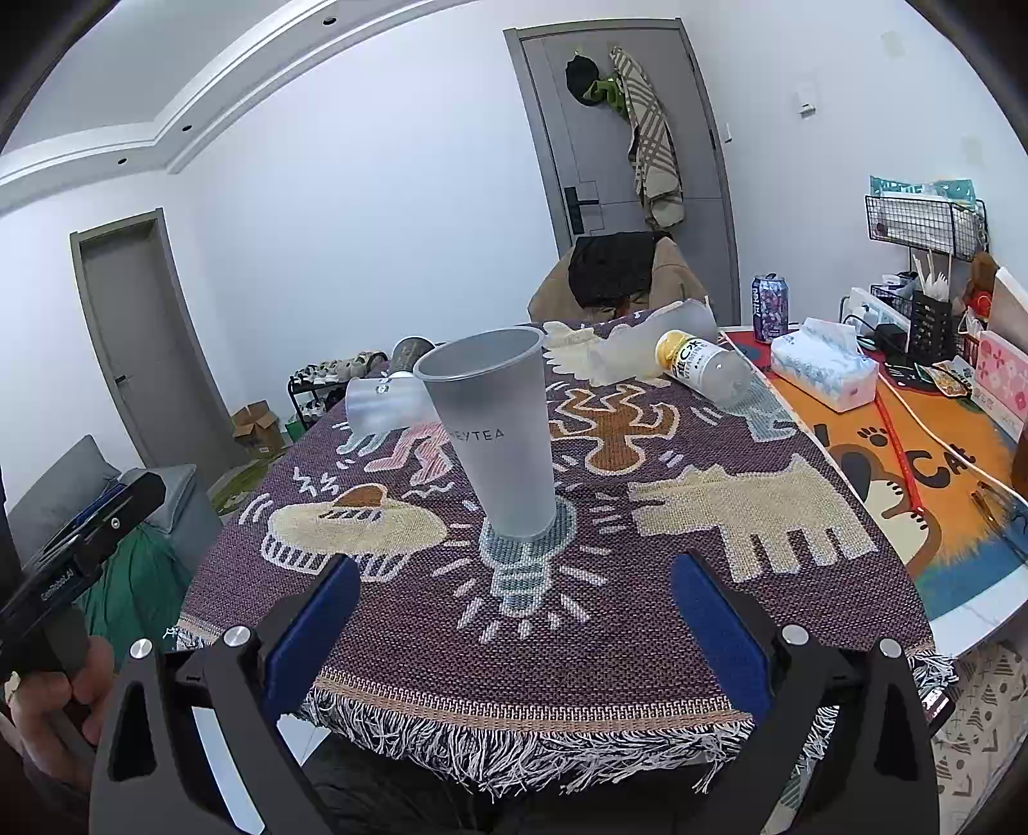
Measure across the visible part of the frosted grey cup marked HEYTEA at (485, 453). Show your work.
Physical span ~ 14.5 cm
Edges: (477, 334), (490, 522)
Span in pixels = sqrt((490 - 477)**2 + (522 - 334)**2) = 188 px
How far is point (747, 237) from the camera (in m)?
1.410
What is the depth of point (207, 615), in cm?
27.6
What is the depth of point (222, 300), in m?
2.072
